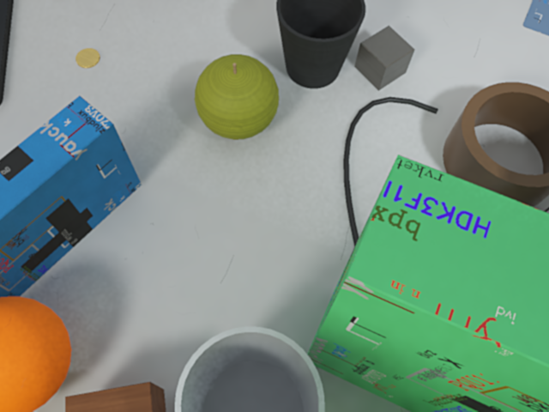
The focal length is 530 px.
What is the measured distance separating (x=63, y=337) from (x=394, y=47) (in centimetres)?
35.5

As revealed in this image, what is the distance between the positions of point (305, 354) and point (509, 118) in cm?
30.7

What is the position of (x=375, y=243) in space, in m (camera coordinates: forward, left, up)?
(0.202, -0.038, -0.014)

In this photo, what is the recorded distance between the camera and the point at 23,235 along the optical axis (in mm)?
362

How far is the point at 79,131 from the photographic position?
0.359m

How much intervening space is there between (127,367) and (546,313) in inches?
11.63

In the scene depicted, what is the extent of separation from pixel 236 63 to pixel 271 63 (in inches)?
3.49

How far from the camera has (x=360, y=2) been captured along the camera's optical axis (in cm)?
43.8

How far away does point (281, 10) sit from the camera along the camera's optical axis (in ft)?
1.462

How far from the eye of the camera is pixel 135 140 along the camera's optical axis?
0.467 m

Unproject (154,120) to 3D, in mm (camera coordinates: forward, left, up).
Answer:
(476, 107, 77)

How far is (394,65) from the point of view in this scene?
470mm

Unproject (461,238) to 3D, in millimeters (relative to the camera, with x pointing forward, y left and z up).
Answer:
(203, -71, -12)

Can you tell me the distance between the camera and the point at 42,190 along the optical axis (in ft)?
1.141

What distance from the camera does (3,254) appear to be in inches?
14.10

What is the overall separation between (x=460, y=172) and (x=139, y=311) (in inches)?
10.98

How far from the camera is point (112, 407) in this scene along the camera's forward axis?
0.328 meters
